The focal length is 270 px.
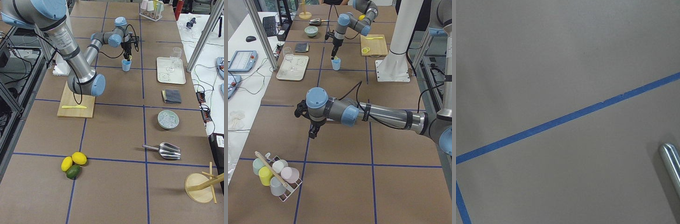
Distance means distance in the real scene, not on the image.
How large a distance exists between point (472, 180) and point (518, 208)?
7.1 cm

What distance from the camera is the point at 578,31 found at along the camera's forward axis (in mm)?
414

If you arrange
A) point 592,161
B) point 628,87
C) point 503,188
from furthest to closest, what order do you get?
point 628,87
point 592,161
point 503,188

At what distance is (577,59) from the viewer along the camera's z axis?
40.7 centimetres

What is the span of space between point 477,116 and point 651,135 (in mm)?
250

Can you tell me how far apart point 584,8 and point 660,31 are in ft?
0.402

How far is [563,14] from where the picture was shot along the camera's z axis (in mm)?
415

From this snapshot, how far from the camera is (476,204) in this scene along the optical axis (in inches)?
13.79

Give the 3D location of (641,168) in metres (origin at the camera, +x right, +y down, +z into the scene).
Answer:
(0.106, 0.081, 0.395)

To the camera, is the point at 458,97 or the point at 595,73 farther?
the point at 595,73

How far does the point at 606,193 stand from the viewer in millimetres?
381

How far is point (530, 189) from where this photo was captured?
1.197ft

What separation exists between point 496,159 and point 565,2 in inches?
10.06

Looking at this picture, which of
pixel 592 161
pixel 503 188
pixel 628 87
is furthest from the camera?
pixel 628 87

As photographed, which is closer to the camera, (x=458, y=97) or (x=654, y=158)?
(x=458, y=97)

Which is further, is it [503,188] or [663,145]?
[663,145]

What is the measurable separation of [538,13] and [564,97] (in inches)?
5.22

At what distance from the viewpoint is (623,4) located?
43.4cm

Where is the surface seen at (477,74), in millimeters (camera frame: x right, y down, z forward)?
(-128, -53, 379)

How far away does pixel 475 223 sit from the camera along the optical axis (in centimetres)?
34.6

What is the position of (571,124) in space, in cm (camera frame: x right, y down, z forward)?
(0.5, 1.7, 38.9)

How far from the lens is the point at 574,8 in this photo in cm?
42.0

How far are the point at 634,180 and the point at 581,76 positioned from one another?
16.9 centimetres
